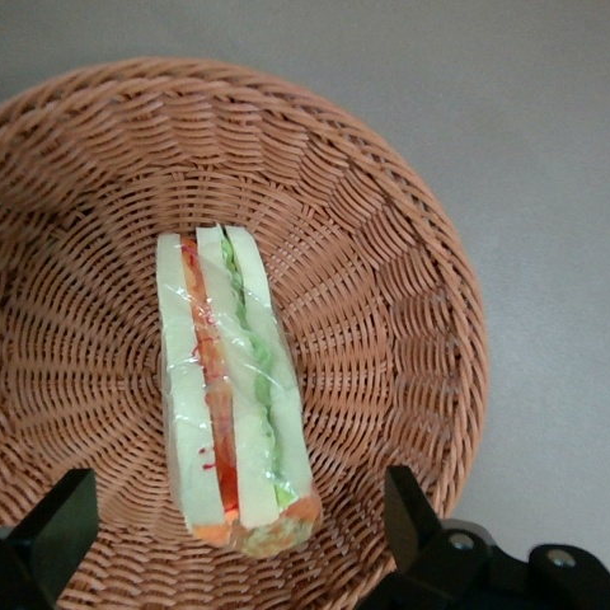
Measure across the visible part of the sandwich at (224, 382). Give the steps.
Actual span ≈ 14.4 cm
Opposite edges: (196, 231), (257, 555)
Span in pixels = √((257 - 196)² + (555 - 231)²) = 330 px
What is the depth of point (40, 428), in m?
0.277
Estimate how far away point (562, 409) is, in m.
0.295
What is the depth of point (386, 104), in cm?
26.5
